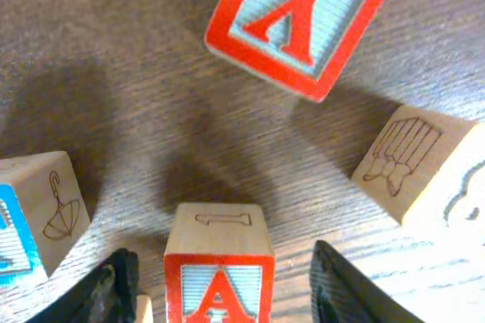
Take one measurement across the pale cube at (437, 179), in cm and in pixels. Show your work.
Real size ≈ 2.9 cm
Edges: (426, 229), (451, 116)
Size in pixels = √((451 − 426)² + (229 − 116)²) = 116 px
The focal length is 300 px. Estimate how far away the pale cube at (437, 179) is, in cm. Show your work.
Distance from the camera = focal length × real size ÷ size in pixels = 300 × 2.9 ÷ 116 = 7.5 cm
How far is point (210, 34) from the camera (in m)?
0.063
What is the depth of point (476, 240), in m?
0.077
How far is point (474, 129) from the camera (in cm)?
6.8
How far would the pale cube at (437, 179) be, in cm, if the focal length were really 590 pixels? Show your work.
Distance from the camera = focal length × real size ÷ size in pixels = 590 × 2.9 ÷ 116 = 14.8 cm
